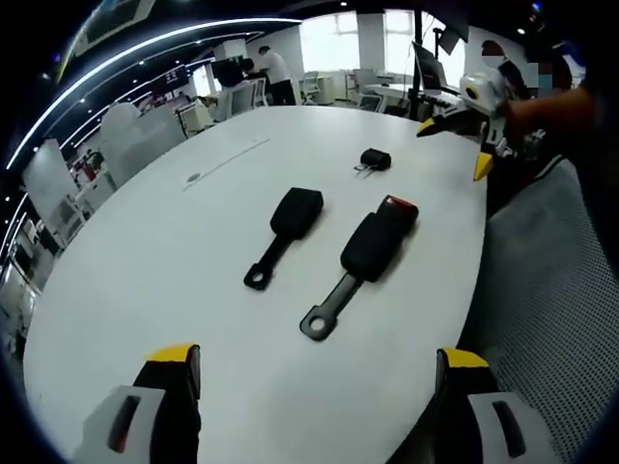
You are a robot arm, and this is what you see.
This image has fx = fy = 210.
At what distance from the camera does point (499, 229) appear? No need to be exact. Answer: I'd say 23 centimeters.
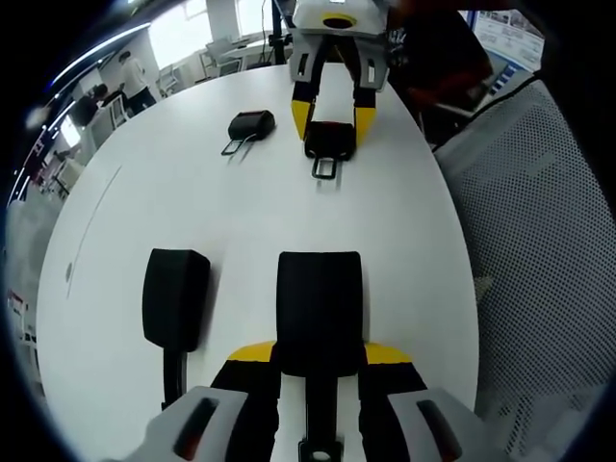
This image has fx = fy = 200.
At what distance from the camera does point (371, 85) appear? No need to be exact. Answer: I'd say 15 centimeters.
